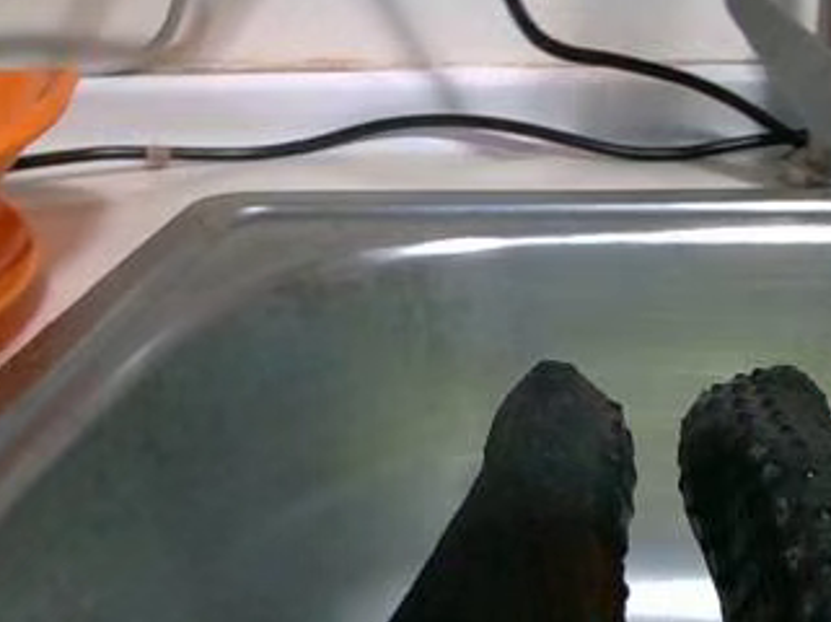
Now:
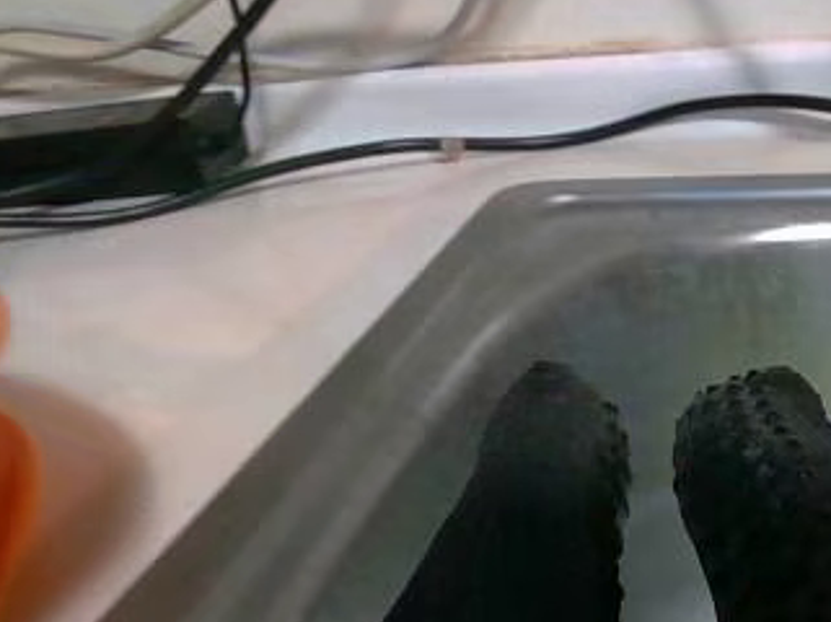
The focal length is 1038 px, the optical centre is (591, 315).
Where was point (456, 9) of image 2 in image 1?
[163, 21]
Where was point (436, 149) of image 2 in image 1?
[142, 156]
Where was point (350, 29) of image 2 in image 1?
[57, 35]
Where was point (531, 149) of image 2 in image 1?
[234, 159]
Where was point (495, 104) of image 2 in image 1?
[204, 115]
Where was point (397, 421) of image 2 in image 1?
[53, 419]
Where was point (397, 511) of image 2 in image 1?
[44, 502]
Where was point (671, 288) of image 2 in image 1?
[349, 294]
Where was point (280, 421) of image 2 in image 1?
out of view
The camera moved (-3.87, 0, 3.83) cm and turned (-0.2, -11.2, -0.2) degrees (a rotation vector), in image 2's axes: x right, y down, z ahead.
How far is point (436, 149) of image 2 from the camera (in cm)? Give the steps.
Same point in image 1: (142, 156)
Lens distortion: small
Without the rotation = (142, 156) rotated by (0.2, 11.2, 0.2) degrees = (367, 161)
Disparity in x = 367 - 436 = -69 px
Pixels from centre = 367 - 591 = -224 px
Depth = (focal length * move right - pixels from centre * move ahead) / disparity = (1038 * (-3.87) - (-224) * 3.83) / (-69) = (-4017.06 - (-857.92)) / (-69) = -3159.14 / (-69) = 45.8 cm
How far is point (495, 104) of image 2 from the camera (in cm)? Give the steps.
Same point in image 1: (204, 115)
Lens distortion: small
Without the rotation = (204, 115) rotated by (0.2, 11.2, 0.2) degrees = (422, 121)
Disparity in x = 422 - 495 = -73 px
Pixels from centre = 422 - 591 = -169 px
Depth = (focal length * move right - pixels from centre * move ahead) / disparity = (1038 * (-3.87) - (-169) * 3.83) / (-73) = (-4017.06 - (-647.27)) / (-73) = -3369.79 / (-73) = 46.2 cm
